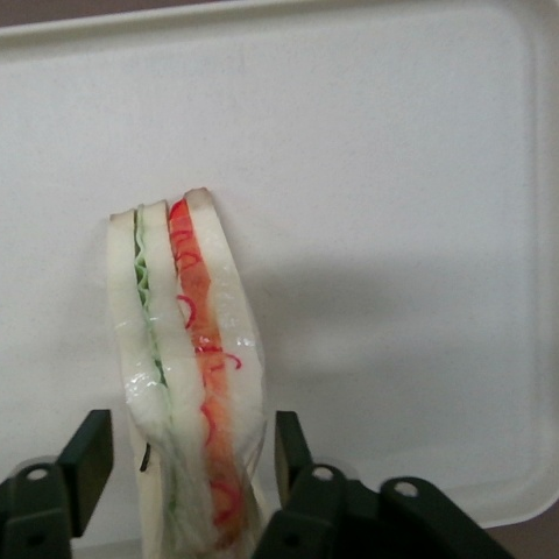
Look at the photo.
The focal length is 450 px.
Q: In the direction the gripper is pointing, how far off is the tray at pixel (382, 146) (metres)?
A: 0.07 metres
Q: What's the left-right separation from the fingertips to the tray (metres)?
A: Right 0.08 metres
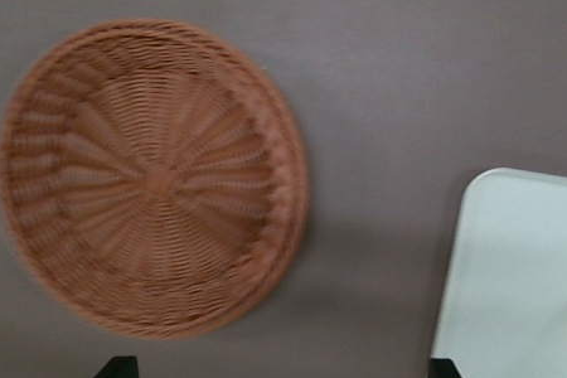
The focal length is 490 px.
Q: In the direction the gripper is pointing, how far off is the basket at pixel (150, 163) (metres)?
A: 0.33 metres
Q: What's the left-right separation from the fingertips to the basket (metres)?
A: Left 0.16 metres
